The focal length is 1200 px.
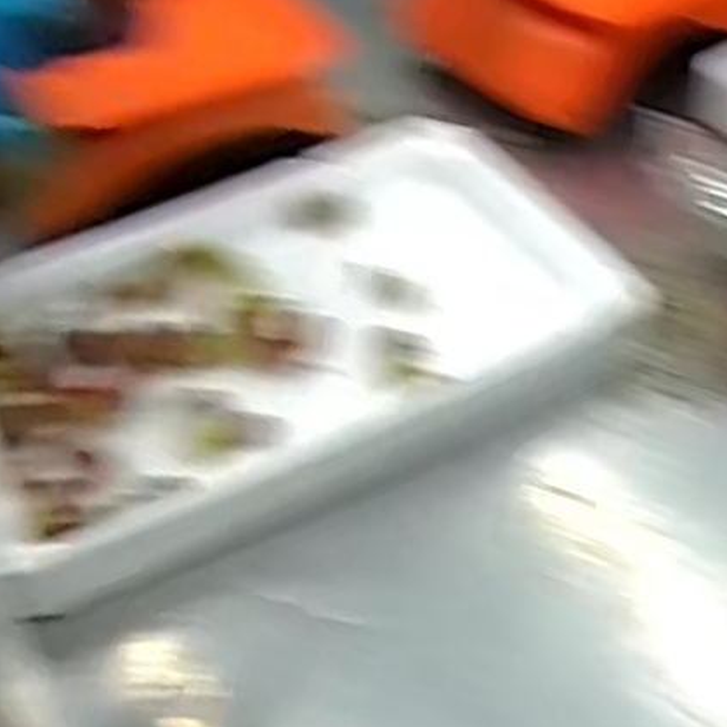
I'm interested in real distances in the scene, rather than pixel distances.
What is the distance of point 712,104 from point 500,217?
26.4 cm

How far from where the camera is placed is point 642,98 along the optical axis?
1.16 m

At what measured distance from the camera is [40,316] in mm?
960

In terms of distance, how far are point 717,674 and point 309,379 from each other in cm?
37.0

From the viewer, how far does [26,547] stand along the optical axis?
76.9 centimetres

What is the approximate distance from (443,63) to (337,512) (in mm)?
556

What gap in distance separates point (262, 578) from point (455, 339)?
243mm

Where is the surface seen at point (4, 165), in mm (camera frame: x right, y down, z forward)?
(-303, -164, 1081)

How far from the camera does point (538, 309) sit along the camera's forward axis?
3.017ft

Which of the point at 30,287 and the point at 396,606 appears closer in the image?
the point at 396,606

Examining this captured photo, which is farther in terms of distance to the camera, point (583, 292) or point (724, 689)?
point (583, 292)

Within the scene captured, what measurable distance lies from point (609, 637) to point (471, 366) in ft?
0.77

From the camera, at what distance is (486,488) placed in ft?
2.61

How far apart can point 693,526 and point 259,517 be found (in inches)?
11.39

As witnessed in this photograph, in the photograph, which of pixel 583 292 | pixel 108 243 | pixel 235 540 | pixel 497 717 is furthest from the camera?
pixel 108 243

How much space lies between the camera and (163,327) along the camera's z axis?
948 millimetres

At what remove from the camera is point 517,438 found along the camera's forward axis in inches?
32.44

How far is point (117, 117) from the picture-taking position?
1131 mm

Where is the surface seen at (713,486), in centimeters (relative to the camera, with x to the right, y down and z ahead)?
(24.1, 8.4, 80.3)

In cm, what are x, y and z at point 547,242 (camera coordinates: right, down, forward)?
(15.0, -9.7, 97.7)

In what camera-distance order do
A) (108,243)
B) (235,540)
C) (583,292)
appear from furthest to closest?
(108,243), (583,292), (235,540)

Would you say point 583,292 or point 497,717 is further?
point 583,292

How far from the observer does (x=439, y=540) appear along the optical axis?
2.544ft
